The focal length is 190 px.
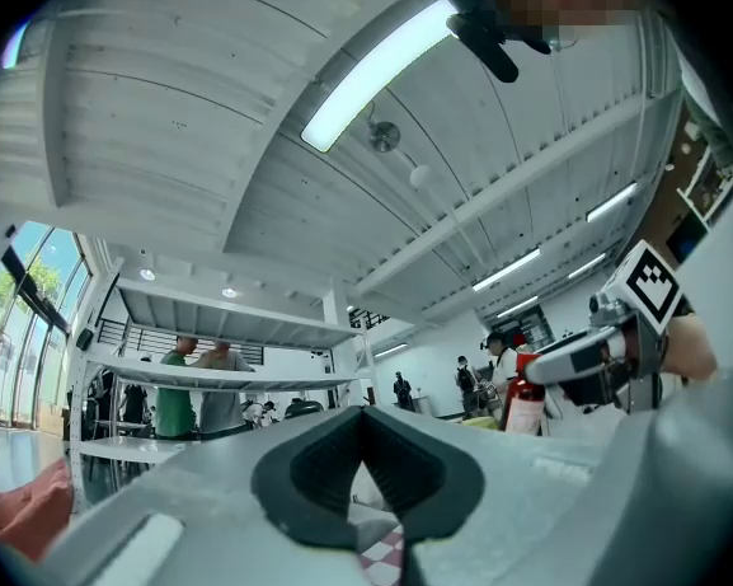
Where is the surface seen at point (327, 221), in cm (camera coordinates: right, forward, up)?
(-39.6, 189.1, 73.4)

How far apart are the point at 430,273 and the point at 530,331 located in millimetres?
3596

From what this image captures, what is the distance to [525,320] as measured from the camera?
4241mm

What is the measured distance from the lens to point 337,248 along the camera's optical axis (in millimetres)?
2241

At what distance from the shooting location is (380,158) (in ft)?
4.731

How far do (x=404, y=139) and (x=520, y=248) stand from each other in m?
2.834

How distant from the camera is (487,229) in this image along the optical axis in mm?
2369

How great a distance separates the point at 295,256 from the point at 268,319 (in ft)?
3.808

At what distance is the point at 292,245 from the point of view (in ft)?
6.756

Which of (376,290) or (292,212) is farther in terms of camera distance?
(376,290)

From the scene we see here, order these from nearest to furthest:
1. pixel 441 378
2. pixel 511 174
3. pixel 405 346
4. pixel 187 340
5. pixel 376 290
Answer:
pixel 187 340, pixel 511 174, pixel 376 290, pixel 441 378, pixel 405 346

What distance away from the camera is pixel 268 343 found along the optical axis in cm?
162.0

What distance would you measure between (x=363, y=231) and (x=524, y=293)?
4357 mm

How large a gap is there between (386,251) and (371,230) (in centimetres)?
41.7

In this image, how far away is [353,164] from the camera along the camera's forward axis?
144.6cm

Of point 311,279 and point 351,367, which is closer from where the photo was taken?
point 351,367

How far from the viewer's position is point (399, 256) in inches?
95.52

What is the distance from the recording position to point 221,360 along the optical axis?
1.428 meters

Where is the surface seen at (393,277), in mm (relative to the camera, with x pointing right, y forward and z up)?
(415, 2971, 238)

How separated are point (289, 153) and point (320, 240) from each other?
38.77 inches

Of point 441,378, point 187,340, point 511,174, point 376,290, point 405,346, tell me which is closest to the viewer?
point 187,340

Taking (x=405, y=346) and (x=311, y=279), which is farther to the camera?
(x=405, y=346)

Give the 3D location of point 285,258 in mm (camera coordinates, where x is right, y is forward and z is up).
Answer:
(-978, 2199, 427)
